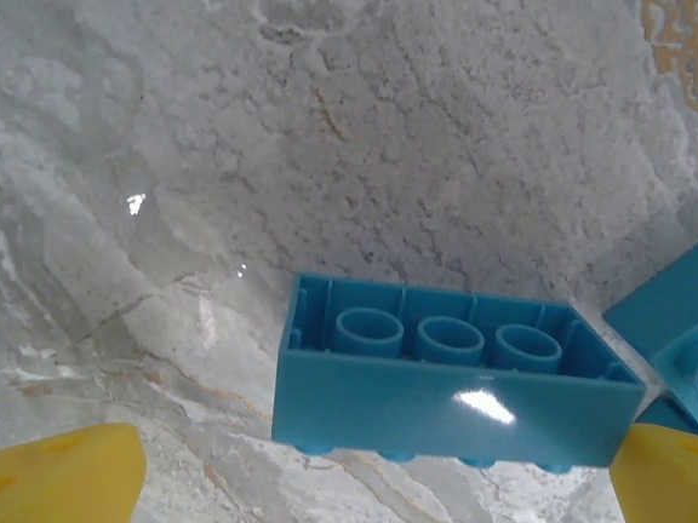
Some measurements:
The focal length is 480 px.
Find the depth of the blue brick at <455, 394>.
7.8 cm

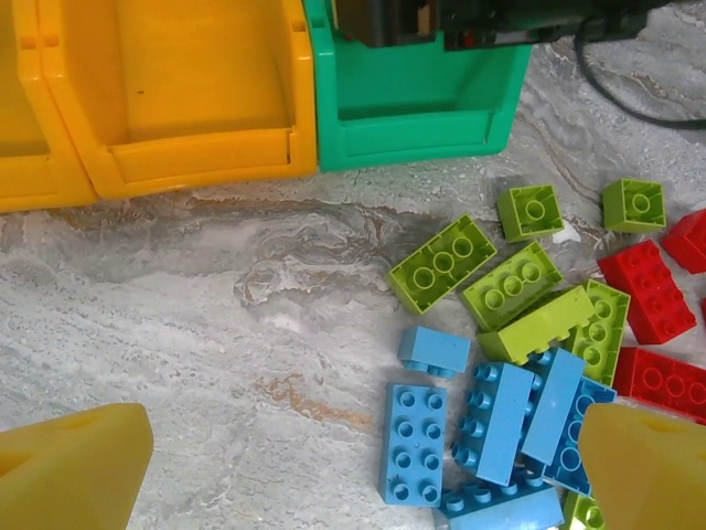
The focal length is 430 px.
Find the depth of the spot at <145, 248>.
25.9 cm

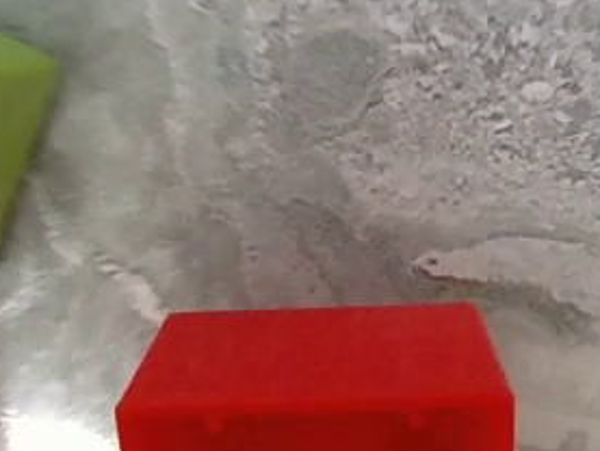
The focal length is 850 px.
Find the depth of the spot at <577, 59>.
9.4 cm

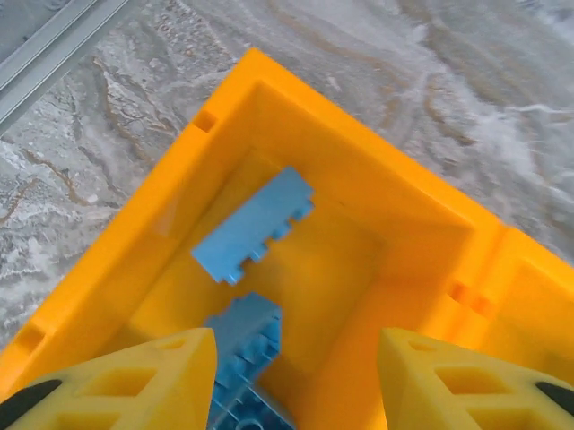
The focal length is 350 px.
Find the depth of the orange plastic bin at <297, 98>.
13.3 cm

